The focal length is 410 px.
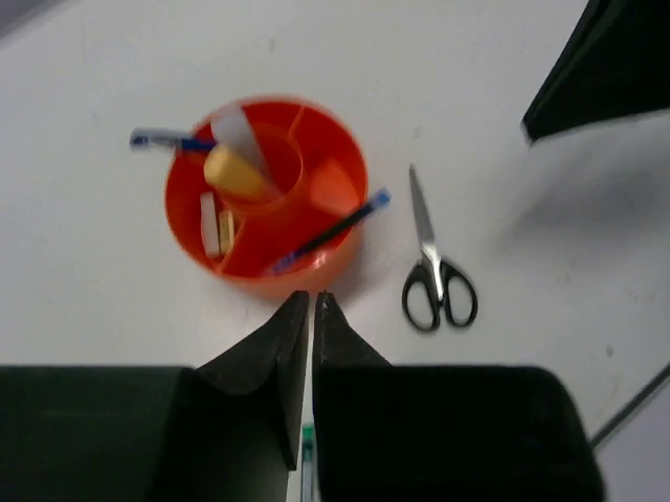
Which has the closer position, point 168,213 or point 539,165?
point 168,213

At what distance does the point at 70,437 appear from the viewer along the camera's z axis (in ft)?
0.098

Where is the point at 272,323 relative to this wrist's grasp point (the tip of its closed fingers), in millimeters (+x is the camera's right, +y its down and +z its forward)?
(-9, 2, -39)

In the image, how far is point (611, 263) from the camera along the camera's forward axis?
0.358 m

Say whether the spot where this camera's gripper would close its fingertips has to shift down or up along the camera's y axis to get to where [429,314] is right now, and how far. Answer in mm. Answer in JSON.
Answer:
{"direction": "down", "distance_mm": 35}

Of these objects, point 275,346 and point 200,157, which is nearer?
point 275,346

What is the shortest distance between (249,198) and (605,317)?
31.0 centimetres

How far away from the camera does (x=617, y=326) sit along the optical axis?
0.343m

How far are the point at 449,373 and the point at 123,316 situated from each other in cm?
39.9

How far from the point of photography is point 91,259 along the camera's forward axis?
1.293ft

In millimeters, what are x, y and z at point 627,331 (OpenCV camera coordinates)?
(252, 64, 341)

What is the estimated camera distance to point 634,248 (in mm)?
360

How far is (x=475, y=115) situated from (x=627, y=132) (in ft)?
0.472

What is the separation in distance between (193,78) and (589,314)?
45.5 centimetres

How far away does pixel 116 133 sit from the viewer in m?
0.434

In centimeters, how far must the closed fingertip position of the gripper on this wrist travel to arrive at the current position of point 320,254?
15.8

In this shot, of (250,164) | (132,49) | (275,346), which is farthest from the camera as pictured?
(132,49)

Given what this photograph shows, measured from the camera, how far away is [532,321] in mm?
349

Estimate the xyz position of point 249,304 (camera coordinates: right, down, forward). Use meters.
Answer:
(-0.070, 0.045, 0.370)

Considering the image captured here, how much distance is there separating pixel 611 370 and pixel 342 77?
37.0 cm

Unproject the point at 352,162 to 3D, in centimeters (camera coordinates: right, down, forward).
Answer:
(2.0, -7.5, 33.2)

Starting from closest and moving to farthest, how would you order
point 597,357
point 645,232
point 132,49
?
point 597,357 < point 645,232 < point 132,49

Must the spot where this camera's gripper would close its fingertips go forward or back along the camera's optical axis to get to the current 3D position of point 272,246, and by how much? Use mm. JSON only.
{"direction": "forward", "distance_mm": 170}

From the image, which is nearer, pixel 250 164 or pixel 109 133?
pixel 250 164

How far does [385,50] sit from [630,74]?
28.1 centimetres

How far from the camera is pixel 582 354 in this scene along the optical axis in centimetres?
33.9

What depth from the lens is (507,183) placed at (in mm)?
386
